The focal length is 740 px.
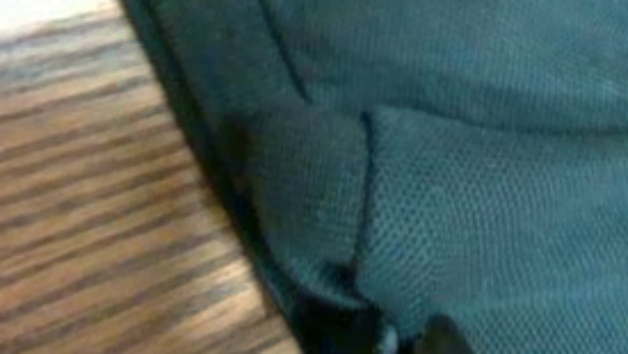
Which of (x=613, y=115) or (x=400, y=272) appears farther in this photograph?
(x=613, y=115)

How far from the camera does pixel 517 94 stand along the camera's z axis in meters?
0.124

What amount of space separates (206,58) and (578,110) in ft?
0.225

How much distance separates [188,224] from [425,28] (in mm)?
47

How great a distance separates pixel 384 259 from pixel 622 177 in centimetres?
5.3

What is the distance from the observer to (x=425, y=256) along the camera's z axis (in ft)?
0.362

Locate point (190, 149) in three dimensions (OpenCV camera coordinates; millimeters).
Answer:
(-17, -4, 105)

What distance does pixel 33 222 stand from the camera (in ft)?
0.318

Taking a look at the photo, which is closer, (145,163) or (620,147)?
(145,163)

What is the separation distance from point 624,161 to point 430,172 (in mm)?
44

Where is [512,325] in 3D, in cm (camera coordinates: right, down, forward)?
(3.3, 2.4, 12.2)

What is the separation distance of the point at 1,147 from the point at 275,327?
0.146ft

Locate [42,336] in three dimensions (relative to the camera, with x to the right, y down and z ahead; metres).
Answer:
(-0.033, 0.019, 0.098)

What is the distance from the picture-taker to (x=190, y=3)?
0.340ft

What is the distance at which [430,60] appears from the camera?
0.117 meters

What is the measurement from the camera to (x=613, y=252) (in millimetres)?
132

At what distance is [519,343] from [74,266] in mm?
70

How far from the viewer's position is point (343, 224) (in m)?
0.107

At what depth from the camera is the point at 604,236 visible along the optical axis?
13.0 centimetres

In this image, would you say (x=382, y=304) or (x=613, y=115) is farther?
(x=613, y=115)

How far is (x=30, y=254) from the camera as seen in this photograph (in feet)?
0.319
